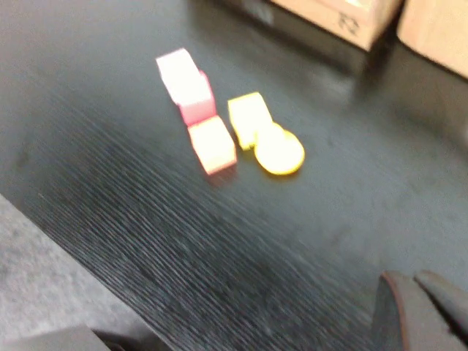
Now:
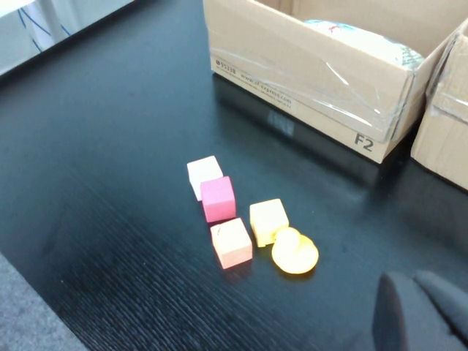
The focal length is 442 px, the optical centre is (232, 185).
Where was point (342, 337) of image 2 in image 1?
[329, 230]
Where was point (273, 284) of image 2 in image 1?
[259, 183]
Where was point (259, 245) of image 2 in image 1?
[241, 144]
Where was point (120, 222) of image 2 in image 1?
[93, 131]
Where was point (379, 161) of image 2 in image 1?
[367, 47]
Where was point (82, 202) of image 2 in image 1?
[50, 112]
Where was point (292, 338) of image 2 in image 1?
[279, 234]
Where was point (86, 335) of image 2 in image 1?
[73, 247]
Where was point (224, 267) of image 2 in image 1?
[206, 170]
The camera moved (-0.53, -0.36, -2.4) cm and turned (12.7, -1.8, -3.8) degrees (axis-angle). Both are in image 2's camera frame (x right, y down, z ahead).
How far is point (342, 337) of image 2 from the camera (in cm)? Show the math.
Match in image 1: (329, 230)
Lens distortion: small
Corrected for the turn = (329, 230) rotated by (-12.7, 1.8, 3.8) degrees = (342, 341)
Disparity in y = 341 - 337 = 4 px, too small to triangulate
Depth ~ 44.8 cm
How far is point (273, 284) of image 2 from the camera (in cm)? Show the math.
Match in image 1: (259, 183)
Lens distortion: small
Corrected for the turn = (259, 183) rotated by (-12.7, 1.8, 3.8) degrees = (271, 285)
Disparity in x = 271 - 273 = -2 px, too small to triangulate
Depth ~ 48.3 cm
